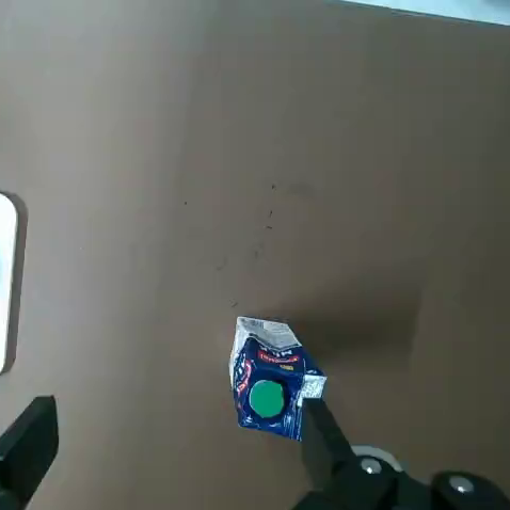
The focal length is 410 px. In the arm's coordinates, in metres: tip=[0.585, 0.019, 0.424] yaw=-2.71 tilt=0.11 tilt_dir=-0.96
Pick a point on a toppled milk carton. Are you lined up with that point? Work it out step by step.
Toppled milk carton: at (273, 373)
Spot straight below the gripper: (206, 294)
Gap right in the image ≈ 0.066 m
Gap up in the image ≈ -0.057 m
Image right, in the arm's axes = (cos(yaw), sin(yaw)) = (cos(-2.71), sin(-2.71)) = (-0.908, -0.418)
Image up, in the arm's axes = (-sin(yaw), cos(yaw)) = (0.418, -0.908)
Move = gap right · image right + gap up · image up = 0.066 · (-0.908, -0.418) + (-0.057) · (0.418, -0.908) = (-0.084, 0.024) m
Target = tip + move = (0.585, 0.019) + (-0.084, 0.024) = (0.501, 0.043) m
Length of the move = √((-0.084)² + 0.024²) = 0.087 m
Lined up (within 0.02 m)? 0.087 ≥ 0.02, so no
